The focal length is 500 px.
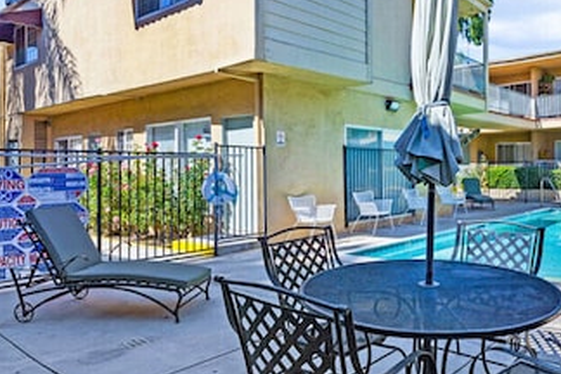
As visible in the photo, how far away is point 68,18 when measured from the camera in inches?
531

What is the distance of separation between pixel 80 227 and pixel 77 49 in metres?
8.29

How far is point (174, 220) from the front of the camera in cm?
989

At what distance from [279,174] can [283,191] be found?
36 cm

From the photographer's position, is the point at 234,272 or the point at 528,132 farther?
the point at 528,132

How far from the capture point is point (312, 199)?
1031cm

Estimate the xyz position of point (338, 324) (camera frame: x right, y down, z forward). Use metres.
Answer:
(0.20, 0.46, 1.71)

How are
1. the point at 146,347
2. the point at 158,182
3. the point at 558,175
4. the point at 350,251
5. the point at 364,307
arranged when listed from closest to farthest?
the point at 364,307, the point at 146,347, the point at 350,251, the point at 158,182, the point at 558,175

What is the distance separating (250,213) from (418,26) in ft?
23.3

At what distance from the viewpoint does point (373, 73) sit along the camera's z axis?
1137 cm

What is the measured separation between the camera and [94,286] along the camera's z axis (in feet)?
17.6

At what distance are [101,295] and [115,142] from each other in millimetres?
8141

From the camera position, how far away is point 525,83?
2153 centimetres

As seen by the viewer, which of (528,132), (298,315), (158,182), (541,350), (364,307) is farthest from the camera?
(528,132)

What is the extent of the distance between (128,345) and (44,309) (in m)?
1.71

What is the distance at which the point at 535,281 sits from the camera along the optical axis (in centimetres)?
276

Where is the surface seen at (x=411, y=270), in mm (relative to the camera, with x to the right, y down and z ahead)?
(852, 542, 3189)

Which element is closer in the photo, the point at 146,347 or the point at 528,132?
the point at 146,347

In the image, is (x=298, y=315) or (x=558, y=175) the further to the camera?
(x=558, y=175)

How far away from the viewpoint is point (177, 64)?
9859mm

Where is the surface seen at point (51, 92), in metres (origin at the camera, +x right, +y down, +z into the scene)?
(-5.70, -2.49, 14.31)

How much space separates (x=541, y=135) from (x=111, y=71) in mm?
17727

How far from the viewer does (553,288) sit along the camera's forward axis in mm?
2574
